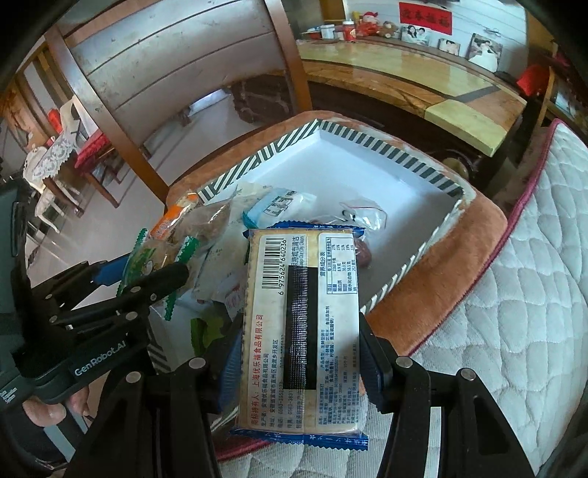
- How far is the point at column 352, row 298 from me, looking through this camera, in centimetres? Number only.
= 10.5
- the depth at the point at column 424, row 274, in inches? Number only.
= 7.4
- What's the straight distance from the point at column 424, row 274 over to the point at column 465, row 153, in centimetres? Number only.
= 36.7
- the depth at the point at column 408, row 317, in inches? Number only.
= 6.9
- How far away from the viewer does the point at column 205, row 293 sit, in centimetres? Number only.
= 18.7
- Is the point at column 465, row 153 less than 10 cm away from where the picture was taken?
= No.
